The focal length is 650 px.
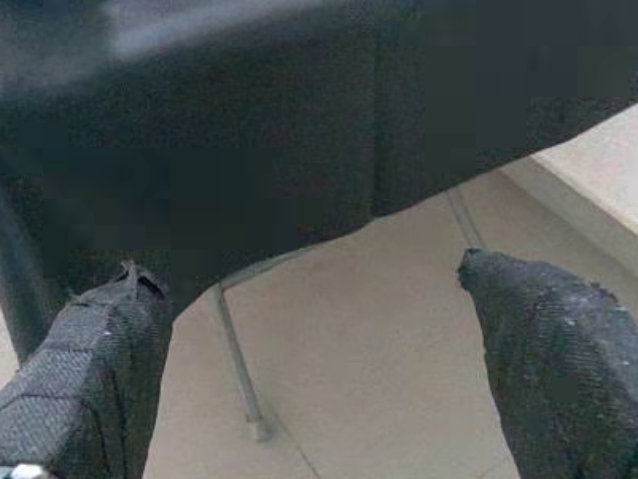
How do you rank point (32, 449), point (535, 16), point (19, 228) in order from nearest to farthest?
point (32, 449) → point (19, 228) → point (535, 16)

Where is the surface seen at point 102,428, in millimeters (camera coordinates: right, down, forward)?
(-24, 21, 71)

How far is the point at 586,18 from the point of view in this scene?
1.149ft

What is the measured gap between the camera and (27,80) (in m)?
0.22

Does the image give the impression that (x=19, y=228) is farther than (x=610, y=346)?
Yes

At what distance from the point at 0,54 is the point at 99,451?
0.673 ft

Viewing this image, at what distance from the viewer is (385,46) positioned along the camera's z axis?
0.29 meters

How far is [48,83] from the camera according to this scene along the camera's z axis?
0.735ft

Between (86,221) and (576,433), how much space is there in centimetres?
21.9

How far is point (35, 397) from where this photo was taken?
0.221 feet

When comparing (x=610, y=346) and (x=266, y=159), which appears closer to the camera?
(x=610, y=346)

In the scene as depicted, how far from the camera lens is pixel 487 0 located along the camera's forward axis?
30.8cm

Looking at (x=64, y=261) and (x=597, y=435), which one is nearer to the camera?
(x=597, y=435)

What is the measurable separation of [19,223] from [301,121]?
4.96 inches

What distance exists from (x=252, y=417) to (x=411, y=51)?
716mm

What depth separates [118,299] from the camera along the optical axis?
0.09m

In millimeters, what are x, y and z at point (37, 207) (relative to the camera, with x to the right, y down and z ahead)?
(-106, -12, 238)

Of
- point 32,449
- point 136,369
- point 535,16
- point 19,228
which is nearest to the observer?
point 32,449

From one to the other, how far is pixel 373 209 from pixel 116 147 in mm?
152

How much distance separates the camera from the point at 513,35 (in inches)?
12.93

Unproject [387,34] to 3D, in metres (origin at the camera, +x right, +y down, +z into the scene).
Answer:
(0.030, -0.091, 0.288)

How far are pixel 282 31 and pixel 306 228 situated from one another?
10.7 centimetres

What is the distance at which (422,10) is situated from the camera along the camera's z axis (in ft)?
0.96
